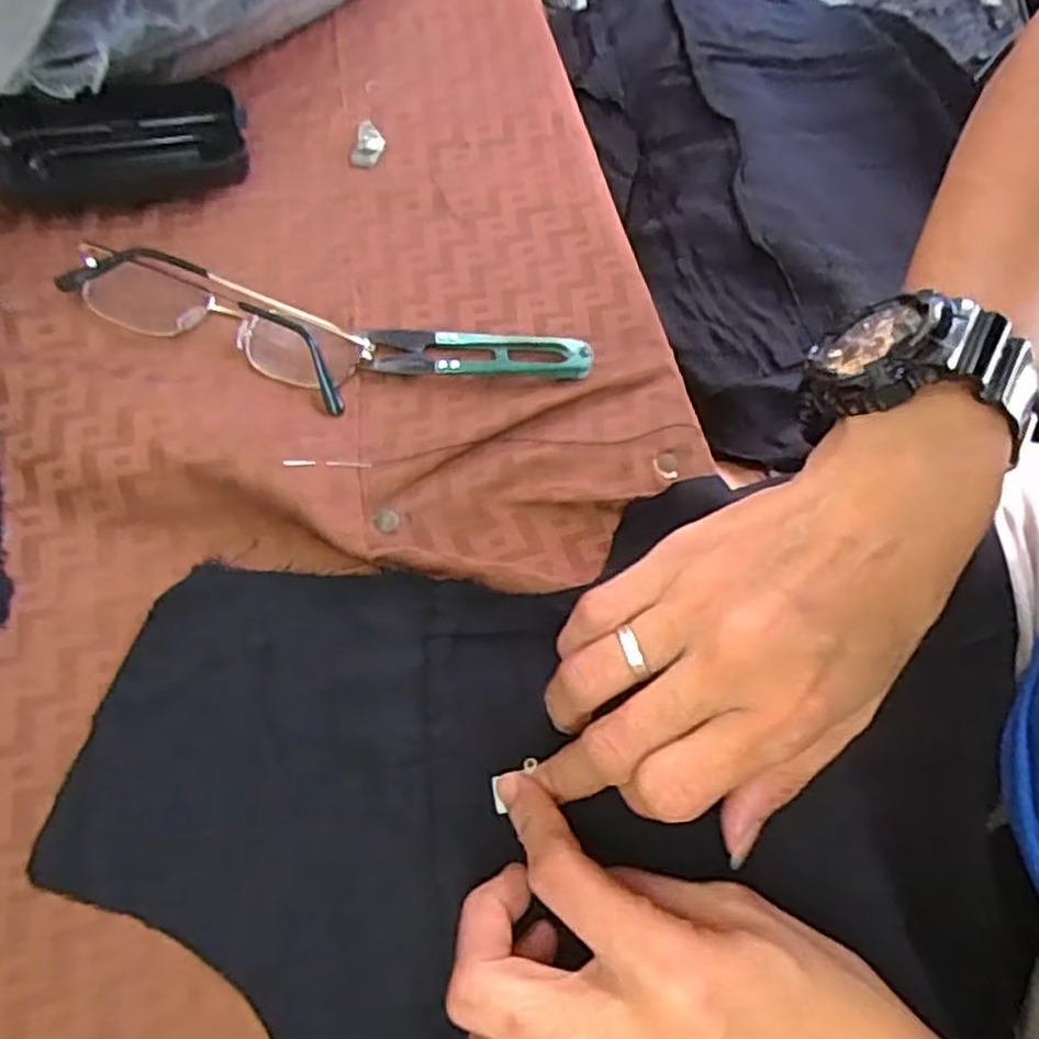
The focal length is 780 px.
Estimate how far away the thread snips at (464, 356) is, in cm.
34.4
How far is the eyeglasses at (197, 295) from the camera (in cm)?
33.2
